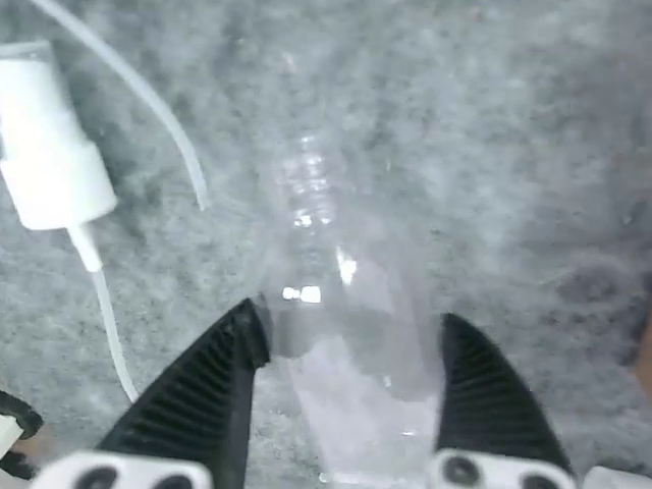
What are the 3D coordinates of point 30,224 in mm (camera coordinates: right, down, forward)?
(-81, -6, 121)

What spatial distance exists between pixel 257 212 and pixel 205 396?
5.6cm

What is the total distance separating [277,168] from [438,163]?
0.04m

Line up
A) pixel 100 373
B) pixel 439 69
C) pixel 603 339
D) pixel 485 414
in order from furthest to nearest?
pixel 100 373
pixel 603 339
pixel 439 69
pixel 485 414

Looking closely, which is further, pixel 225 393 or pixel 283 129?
pixel 283 129

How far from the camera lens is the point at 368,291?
12.7cm

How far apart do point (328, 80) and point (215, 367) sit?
0.07 meters

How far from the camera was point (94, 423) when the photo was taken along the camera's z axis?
19.2cm

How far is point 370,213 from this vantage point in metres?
0.13

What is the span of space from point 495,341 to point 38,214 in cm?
13.6

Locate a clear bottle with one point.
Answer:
(346,409)

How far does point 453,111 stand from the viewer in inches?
4.53

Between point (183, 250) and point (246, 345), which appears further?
point (183, 250)

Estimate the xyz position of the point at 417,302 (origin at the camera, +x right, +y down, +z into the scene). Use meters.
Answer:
(0.024, 0.016, 0.134)

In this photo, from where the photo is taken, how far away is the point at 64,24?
11.7 cm

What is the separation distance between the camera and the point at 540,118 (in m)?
0.11

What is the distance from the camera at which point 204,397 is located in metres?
0.10

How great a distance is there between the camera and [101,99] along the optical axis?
0.409 ft
